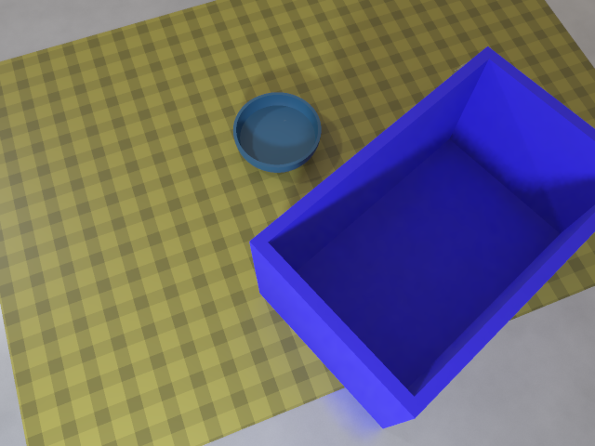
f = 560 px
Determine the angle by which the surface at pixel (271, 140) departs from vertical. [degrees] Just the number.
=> 90
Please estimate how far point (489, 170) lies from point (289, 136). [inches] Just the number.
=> 7.8
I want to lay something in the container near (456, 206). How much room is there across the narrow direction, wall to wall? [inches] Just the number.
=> 5.4
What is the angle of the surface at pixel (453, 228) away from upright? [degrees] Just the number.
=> 90
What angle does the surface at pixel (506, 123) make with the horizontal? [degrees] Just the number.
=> 90
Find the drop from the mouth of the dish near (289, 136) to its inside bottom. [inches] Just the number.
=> 0.6
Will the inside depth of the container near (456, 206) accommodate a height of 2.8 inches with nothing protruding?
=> yep
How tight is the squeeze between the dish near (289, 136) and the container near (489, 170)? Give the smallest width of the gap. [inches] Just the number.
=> 2.6
